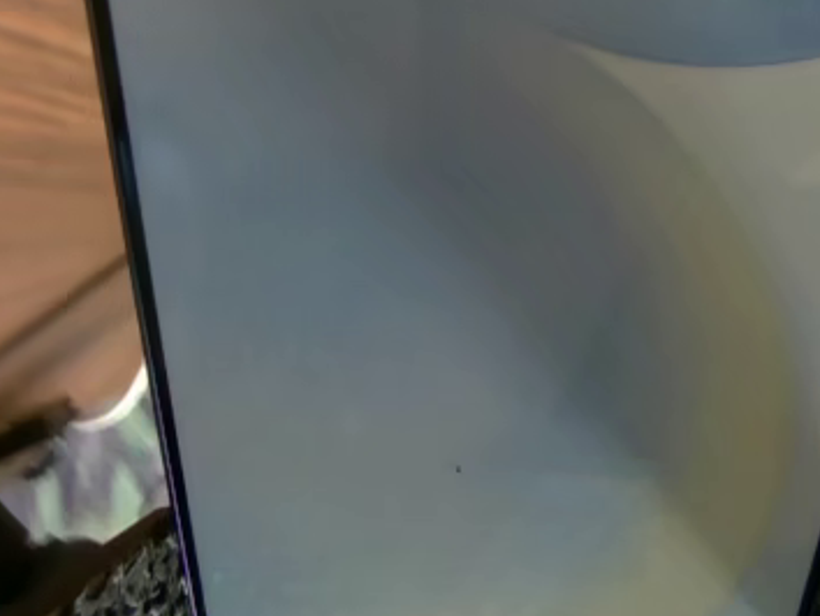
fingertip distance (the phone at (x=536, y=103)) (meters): 0.057
